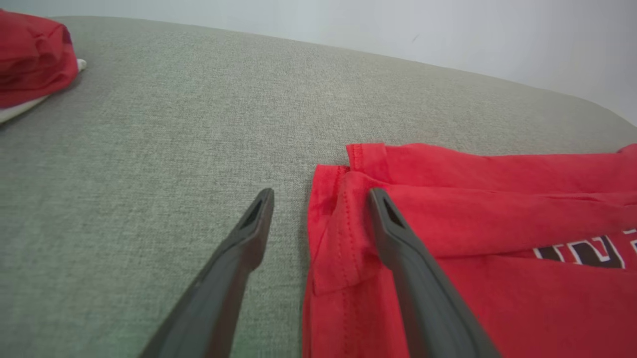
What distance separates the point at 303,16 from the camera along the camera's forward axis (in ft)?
1.404

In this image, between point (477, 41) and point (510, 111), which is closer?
point (510, 111)

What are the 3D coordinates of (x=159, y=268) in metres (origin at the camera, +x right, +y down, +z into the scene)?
(-0.063, 0.032, 0.094)

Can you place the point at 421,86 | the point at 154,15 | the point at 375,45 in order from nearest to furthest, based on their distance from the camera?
the point at 421,86
the point at 154,15
the point at 375,45

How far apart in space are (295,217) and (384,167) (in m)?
0.053

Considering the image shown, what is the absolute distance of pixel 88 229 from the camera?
0.097 meters

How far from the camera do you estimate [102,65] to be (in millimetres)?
173

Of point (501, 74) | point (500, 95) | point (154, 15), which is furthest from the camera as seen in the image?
point (501, 74)

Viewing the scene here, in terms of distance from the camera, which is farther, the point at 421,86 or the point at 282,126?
the point at 421,86

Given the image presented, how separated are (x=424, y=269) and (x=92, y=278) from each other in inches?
4.67

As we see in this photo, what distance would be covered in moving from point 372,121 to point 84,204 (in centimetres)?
17.5

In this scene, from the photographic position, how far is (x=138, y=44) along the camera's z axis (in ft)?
0.676

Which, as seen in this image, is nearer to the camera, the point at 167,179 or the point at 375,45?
the point at 167,179

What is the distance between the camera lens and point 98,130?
12.9 centimetres

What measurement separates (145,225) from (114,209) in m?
0.017

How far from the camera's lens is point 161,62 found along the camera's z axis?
0.612ft

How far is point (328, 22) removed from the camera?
0.438 m

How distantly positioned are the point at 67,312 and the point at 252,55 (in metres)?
0.227

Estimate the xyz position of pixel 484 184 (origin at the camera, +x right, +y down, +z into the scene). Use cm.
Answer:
(9.9, -0.3, 14.0)

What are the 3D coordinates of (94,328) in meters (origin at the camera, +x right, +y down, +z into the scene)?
(-0.078, 0.049, 0.079)

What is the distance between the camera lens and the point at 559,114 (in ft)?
0.953

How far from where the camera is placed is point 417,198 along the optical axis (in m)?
0.110

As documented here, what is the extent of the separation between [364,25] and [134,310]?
1.749ft
